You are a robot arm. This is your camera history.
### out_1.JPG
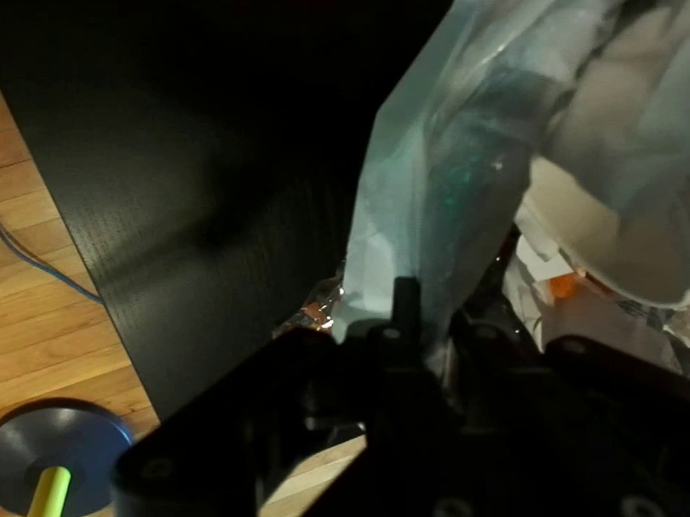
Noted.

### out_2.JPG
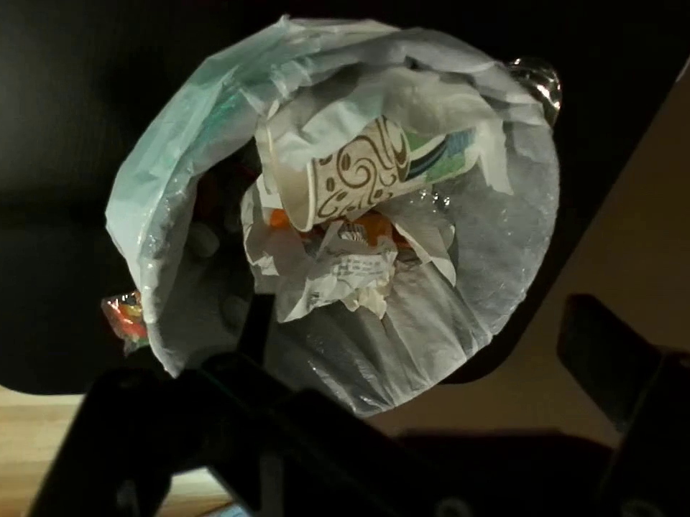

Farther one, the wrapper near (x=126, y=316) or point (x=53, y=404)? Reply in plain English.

Comparing how far the wrapper near (x=126, y=316) and point (x=53, y=404) are from the camera, the farther is point (x=53, y=404).

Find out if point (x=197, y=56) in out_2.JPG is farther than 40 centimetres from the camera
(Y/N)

Y

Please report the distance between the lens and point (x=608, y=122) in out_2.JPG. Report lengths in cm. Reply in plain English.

Point (x=608, y=122) in out_2.JPG is at a depth of 72.1 centimetres.

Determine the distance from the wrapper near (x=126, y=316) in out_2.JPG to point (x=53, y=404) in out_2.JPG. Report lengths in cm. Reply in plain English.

Measured in 3D, the distance from the wrapper near (x=126, y=316) in out_2.JPG to point (x=53, y=404) in out_2.JPG is 123.0 centimetres.

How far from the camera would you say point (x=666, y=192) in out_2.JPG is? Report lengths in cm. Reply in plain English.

The camera is separated from point (x=666, y=192) in out_2.JPG by 74.2 centimetres.

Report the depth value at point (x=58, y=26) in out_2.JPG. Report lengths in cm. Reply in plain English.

The distance between the lens and point (x=58, y=26) in out_2.JPG is 43.0 centimetres.

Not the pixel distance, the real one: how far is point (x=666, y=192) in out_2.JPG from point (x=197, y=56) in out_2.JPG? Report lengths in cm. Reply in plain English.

Measured in 3D, the distance from point (x=666, y=192) in out_2.JPG to point (x=197, y=56) in out_2.JPG is 63.6 centimetres.

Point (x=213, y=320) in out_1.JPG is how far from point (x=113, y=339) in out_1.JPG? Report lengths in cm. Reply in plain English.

Point (x=113, y=339) in out_1.JPG and point (x=213, y=320) in out_1.JPG are 84.2 centimetres apart.

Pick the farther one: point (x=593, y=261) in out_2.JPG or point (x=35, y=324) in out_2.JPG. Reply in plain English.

From the camera's viewpoint, the farther of point (x=593, y=261) in out_2.JPG and point (x=35, y=324) in out_2.JPG is point (x=593, y=261) in out_2.JPG.

